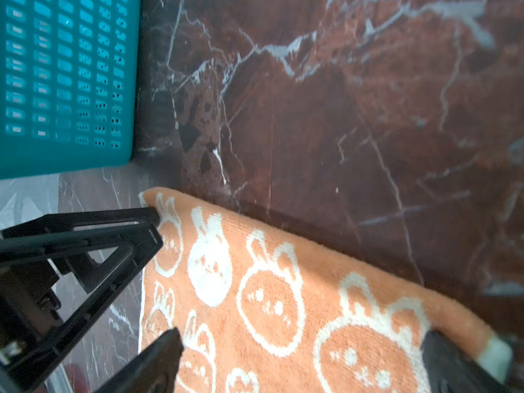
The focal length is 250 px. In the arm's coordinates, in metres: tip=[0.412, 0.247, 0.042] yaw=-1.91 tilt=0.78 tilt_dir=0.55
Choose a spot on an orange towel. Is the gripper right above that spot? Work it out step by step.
Orange towel: at (304, 329)
Where the gripper would land: (333, 312)
Error right in the picture ≈ -0.018 m
Error up in the picture ≈ -0.013 m
Picture right, in the arm's axes = (cos(yaw), sin(yaw)) = (cos(-1.91), sin(-1.91)) = (-0.333, -0.943)
Picture up, in the arm's axes = (-sin(yaw), cos(yaw)) = (0.943, -0.333)
Move = error right * picture right + error up * picture up = -0.018 * (-0.333, -0.943) + (-0.013) * (0.943, -0.333) = (-0.006, 0.021) m
New position = tip + move = (0.412, 0.247) + (-0.006, 0.021) = (0.406, 0.268) m
Length of the move = sqrt((-0.006)^2 + 0.021^2) = 0.022 m
Lined up (within 0.02 m)? 0.022 >= 0.02, so no
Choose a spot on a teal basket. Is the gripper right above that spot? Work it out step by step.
Teal basket: at (51, 40)
Where the gripper would land: (333, 312)
Error right in the picture ≈ -0.209 m
Error up in the picture ≈ 0.166 m
Picture right, in the arm's axes = (cos(yaw), sin(yaw)) = (cos(-1.91), sin(-1.91)) = (-0.333, -0.943)
Picture up, in the arm's axes = (-sin(yaw), cos(yaw)) = (0.943, -0.333)
Move = error right * picture right + error up * picture up = -0.209 * (-0.333, -0.943) + 0.166 * (0.943, -0.333) = (0.226, 0.142) m
New position = tip + move = (0.412, 0.247) + (0.226, 0.142) = (0.638, 0.389) m
Length of the move = sqrt(0.226^2 + 0.142^2) = 0.267 m
Lined up (within 0.02 m)? 0.267 >= 0.02, so no
